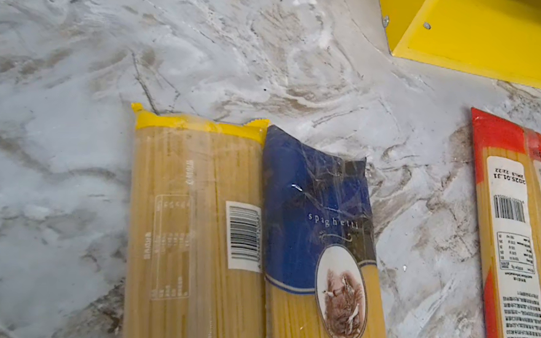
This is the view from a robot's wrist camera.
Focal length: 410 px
**Question:** Which sits in front relative to the camera, pixel (102, 222) or pixel (219, 48)? Answer in JSON.
**Answer:** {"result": "pixel (102, 222)"}

**Question:** Which sits in front relative to the camera, pixel (448, 264) or pixel (343, 319)? Answer in JSON.
**Answer:** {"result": "pixel (343, 319)"}

**Question:** Which sits in front relative to the camera, pixel (398, 239) or pixel (197, 236)? Answer in JSON.
**Answer:** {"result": "pixel (197, 236)"}

**Question:** Let me know the depth of pixel (181, 282). Measure in cm. Answer in JSON.
**Answer:** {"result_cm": 22.7}

